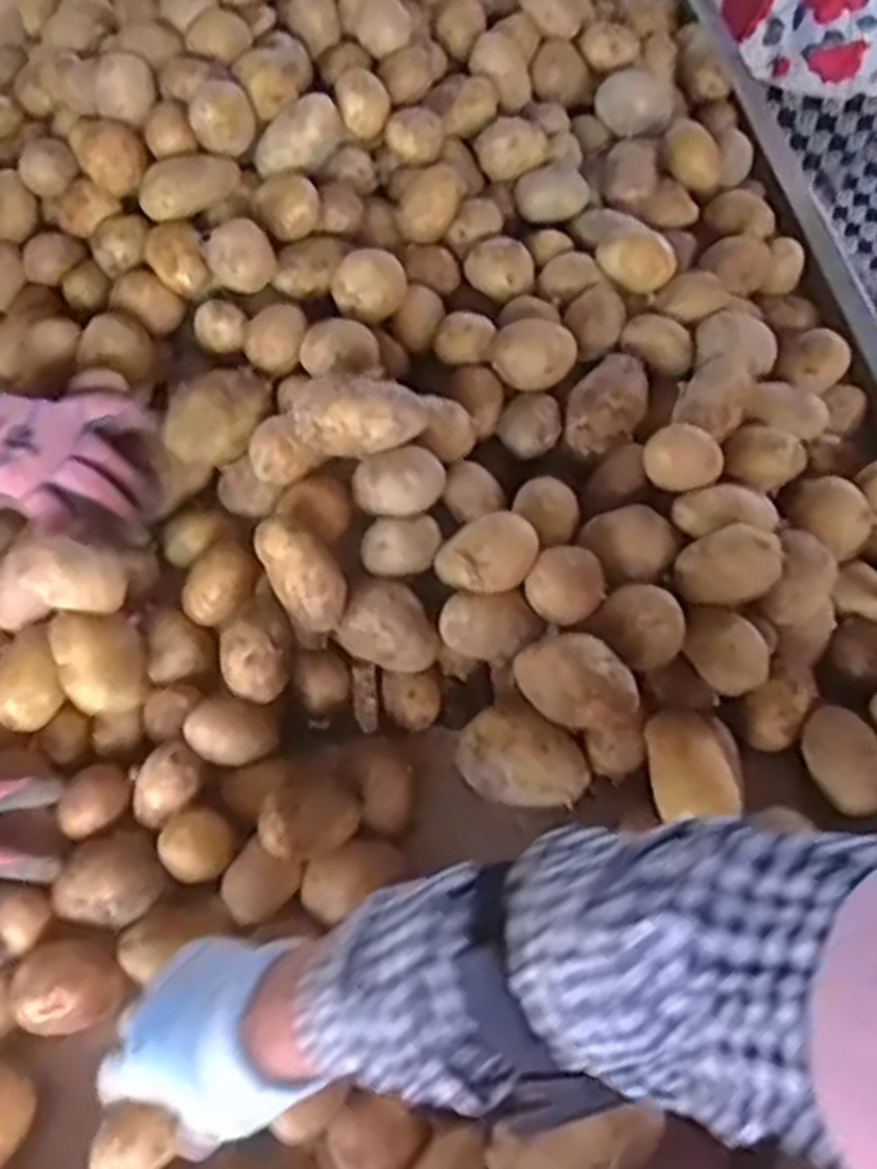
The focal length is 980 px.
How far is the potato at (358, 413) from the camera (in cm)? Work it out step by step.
Endpoints: (289, 414), (429, 421)
Real size: about 9.3 cm
Apparent size = sqrt((429 - 289)^2 + (421 - 414)^2) = 140 px
Distance from the camera = focal length * real size / apparent size = 980 * 9.3 / 140 = 65.1 cm
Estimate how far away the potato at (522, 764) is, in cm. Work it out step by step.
Endpoints: (454, 759), (585, 759)
Real size: about 8.3 cm
Apparent size = 585 - 454 = 131 px
Distance from the camera = focal length * real size / apparent size = 980 * 8.3 / 131 = 62.1 cm
